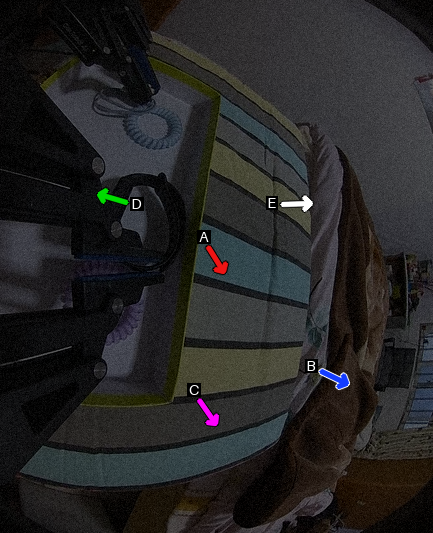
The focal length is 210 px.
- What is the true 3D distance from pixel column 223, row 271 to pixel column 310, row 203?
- Measured point to point, pixel column 223, row 271 and pixel column 310, row 203 are 15.4 inches apart.
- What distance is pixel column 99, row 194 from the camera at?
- Pixel column 99, row 194 is at a depth of 2.6 inches.
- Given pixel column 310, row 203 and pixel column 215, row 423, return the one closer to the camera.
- Of pixel column 310, row 203 and pixel column 215, row 423, the camera is closer to pixel column 215, row 423.
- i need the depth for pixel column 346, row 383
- Seen from the camera, pixel column 346, row 383 lies at a depth of 15.1 inches.
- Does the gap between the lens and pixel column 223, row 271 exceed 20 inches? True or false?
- False
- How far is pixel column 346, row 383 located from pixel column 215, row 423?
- The segment joining pixel column 346, row 383 and pixel column 215, row 423 has a length of 16.8 inches.
